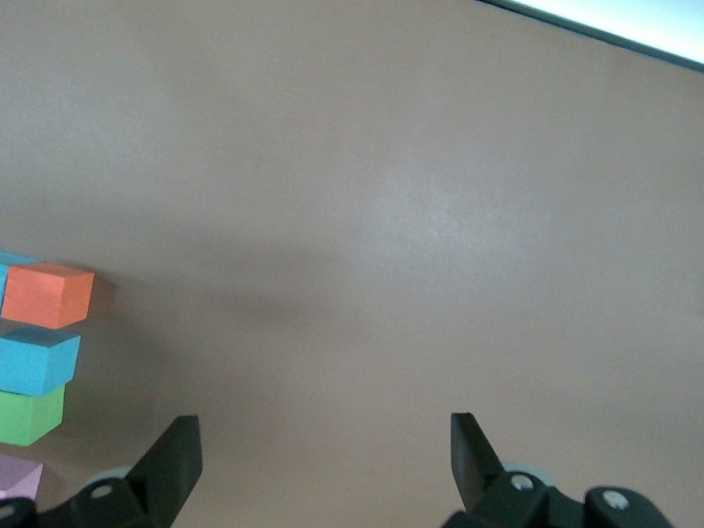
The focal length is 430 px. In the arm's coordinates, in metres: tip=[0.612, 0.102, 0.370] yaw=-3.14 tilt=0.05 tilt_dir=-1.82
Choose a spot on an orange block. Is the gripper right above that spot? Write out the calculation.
Orange block: at (47, 294)
Spot straight below the gripper: (339, 294)
Offset right in the picture ≈ -0.320 m
Offset up in the picture ≈ 0.014 m
Picture right, in the arm's axes = (cos(yaw), sin(yaw)) = (cos(-3.14), sin(-3.14)) = (-1.000, -0.002)
Picture up, in the arm's axes = (-sin(yaw), cos(yaw)) = (0.002, -1.000)
Move = offset right × picture right + offset up × picture up = -0.320 × (-1.000, -0.002) + 0.014 × (0.002, -1.000) = (0.320, -0.013) m
New position = tip + move = (0.612, 0.102) + (0.320, -0.013) = (0.932, 0.089) m
Length of the move = √(0.320² + (-0.013)²) = 0.320 m
Lined up (within 0.02 m)? 0.320 ≥ 0.02, so no
